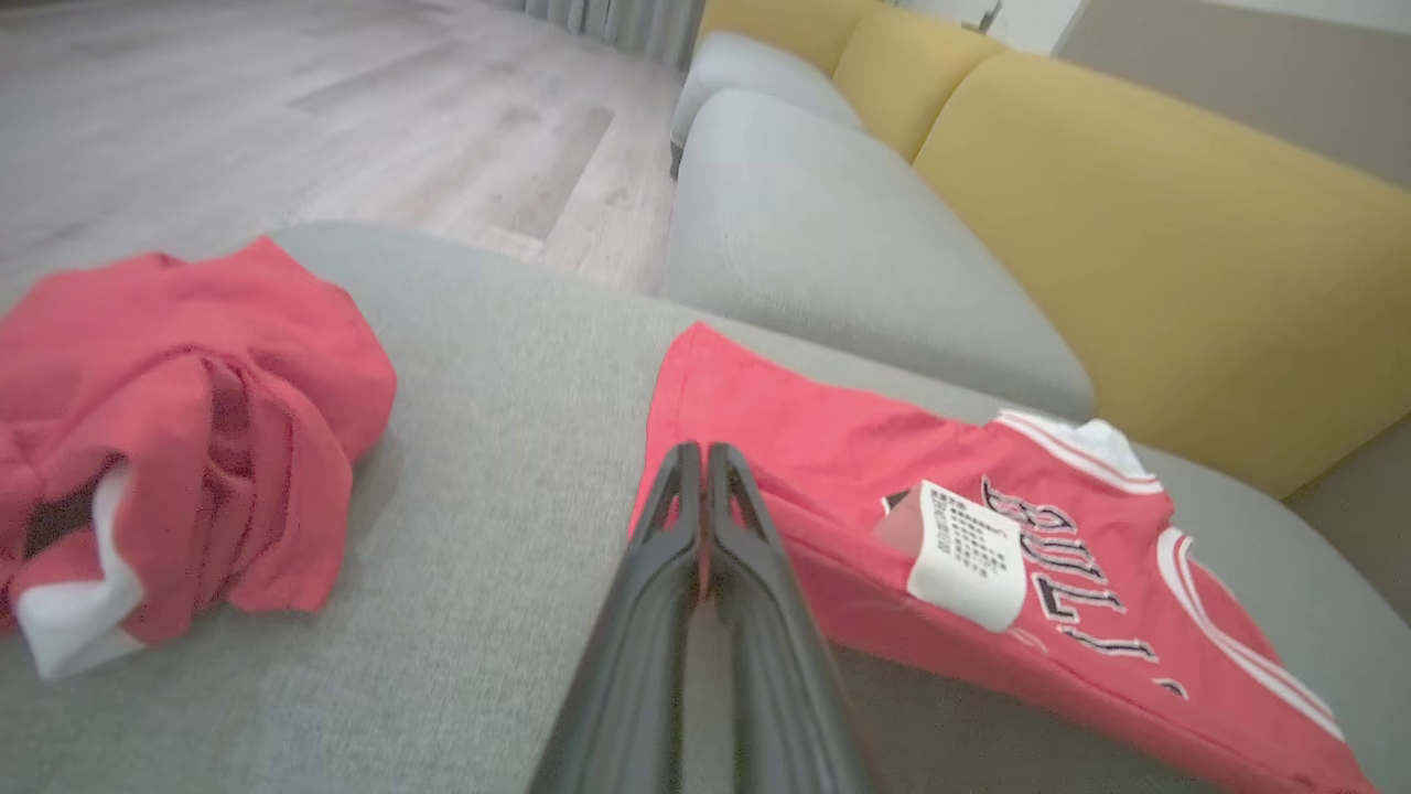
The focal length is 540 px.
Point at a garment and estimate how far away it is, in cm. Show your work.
Pixel: (816, 440)
Edge pixels: (650, 411), (1271, 646)
Size in the image = √((1271 − 650)² + (646 − 411)²) = 664 px
Real size ≈ 40.2 cm
Distance = focal length × real size ÷ size in the image = 540 × 40.2 ÷ 664 = 32.7 cm
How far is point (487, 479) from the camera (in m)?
0.253
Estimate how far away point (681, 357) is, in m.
0.352
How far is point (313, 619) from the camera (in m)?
0.190
